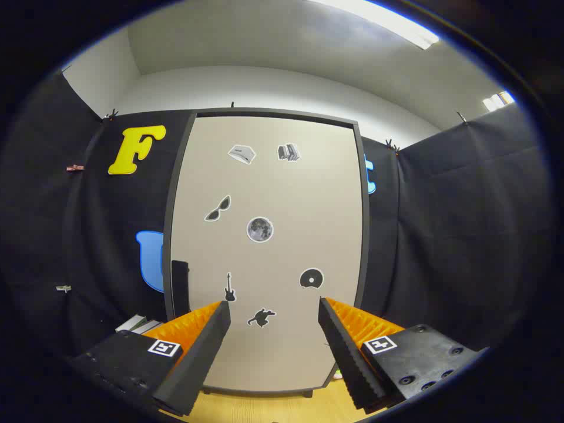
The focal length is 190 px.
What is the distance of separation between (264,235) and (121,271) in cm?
70.8

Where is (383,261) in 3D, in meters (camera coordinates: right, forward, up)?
(0.497, 0.819, -0.271)

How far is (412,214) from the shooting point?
32.03 inches

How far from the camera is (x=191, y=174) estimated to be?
31.9 centimetres

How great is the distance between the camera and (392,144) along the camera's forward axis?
0.999 meters

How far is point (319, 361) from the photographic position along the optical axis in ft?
0.955

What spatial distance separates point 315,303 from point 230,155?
0.351 meters

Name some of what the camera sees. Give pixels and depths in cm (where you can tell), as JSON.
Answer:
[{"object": "tall beige cabinet door", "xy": [269, 235], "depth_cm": 32.3}, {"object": "dark handle", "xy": [180, 288], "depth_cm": 28.1}, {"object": "strip light", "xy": [393, 21]}]

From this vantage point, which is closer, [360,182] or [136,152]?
[360,182]

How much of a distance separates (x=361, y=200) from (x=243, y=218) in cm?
22.1

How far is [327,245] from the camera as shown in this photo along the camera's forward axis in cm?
33.0

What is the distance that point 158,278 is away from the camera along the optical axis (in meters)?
0.588

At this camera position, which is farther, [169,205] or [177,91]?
[177,91]

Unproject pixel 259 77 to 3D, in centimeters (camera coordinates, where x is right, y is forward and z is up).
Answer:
(-12.4, 89.6, 94.0)

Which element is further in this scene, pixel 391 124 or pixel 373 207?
pixel 391 124

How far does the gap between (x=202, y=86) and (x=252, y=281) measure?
1.142 meters

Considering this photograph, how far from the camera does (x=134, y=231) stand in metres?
0.597

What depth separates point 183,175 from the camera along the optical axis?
1.039ft
